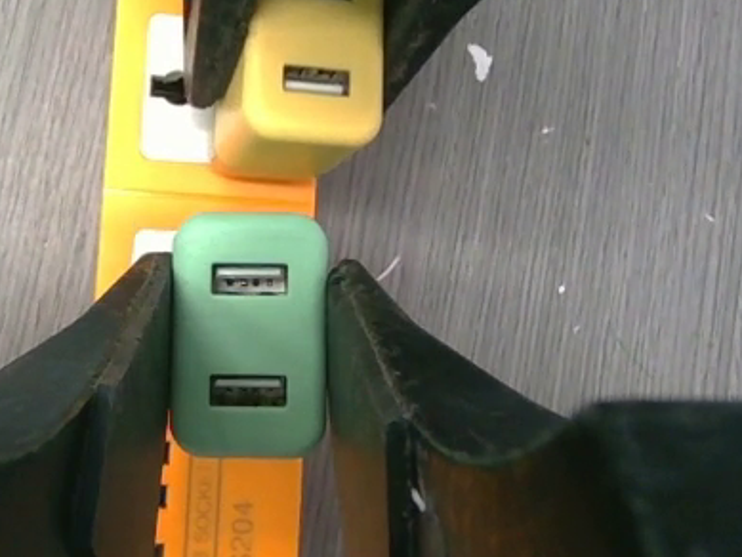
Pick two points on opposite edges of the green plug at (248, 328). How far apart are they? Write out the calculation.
Real size: about 3.9 cm
Opposite edges: (248, 214), (248, 456)
Size in the image = 456 - 214 = 242 px
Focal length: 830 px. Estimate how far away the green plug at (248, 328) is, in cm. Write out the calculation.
Distance = focal length * real size / size in the image = 830 * 3.9 / 242 = 13.4 cm
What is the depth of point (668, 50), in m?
0.242
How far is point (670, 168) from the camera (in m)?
0.239
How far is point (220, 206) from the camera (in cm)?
18.6
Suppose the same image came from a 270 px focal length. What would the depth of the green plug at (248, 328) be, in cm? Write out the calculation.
Distance = focal length * real size / size in the image = 270 * 3.9 / 242 = 4.4 cm
